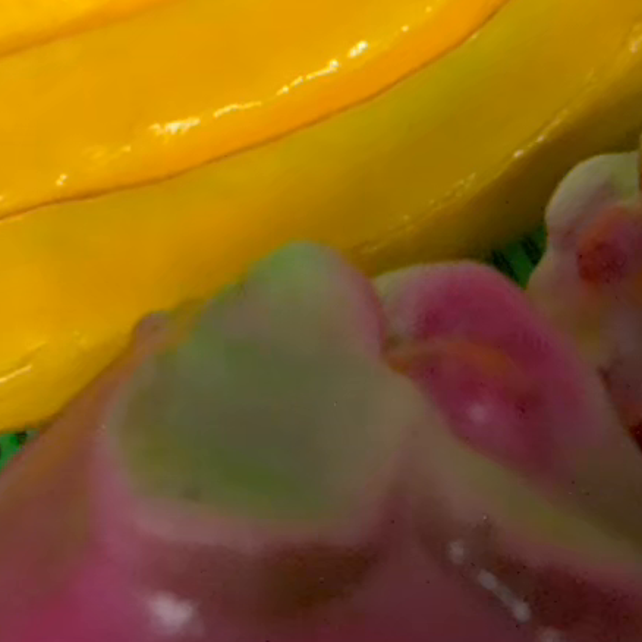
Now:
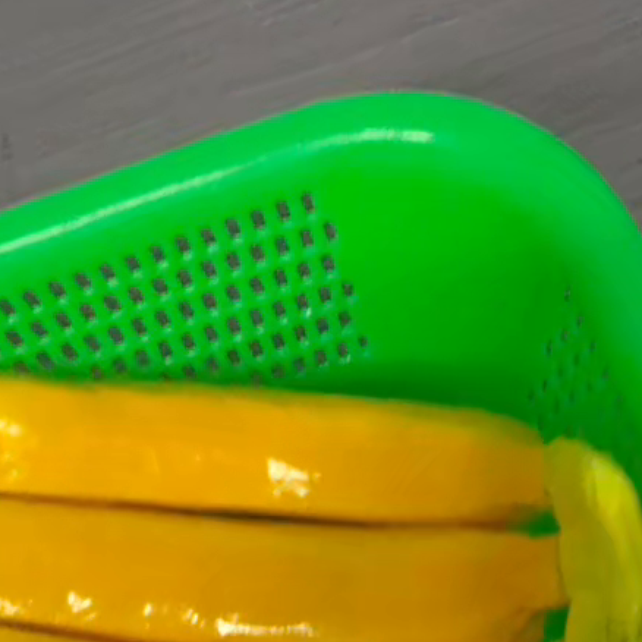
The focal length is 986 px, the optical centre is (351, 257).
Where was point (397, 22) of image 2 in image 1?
out of view
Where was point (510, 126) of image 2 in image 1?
out of view
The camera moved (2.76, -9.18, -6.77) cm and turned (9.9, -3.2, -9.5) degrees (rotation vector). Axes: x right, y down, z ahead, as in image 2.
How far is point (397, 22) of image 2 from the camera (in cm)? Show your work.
Match in image 1: out of view, so can't triangulate
Estimated depth: about 41.4 cm
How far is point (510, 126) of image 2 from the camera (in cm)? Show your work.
Match in image 1: out of view, so can't triangulate
Estimated depth: about 25.5 cm
